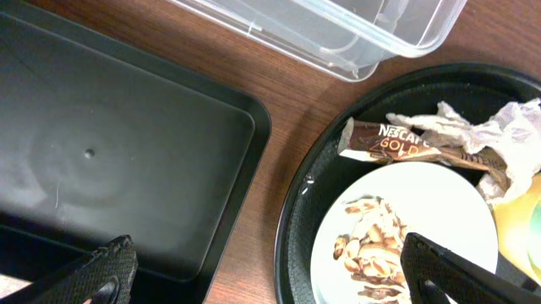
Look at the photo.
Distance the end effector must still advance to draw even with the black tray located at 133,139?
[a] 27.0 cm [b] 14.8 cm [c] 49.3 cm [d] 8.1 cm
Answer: b
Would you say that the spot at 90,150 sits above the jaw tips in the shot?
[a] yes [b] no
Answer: a
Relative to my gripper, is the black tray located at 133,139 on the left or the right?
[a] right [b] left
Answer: b
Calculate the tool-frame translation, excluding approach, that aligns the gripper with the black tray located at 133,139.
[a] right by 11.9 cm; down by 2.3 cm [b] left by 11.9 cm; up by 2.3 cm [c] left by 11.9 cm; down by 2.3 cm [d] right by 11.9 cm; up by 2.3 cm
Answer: c
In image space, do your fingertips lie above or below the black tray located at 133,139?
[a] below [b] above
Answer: a
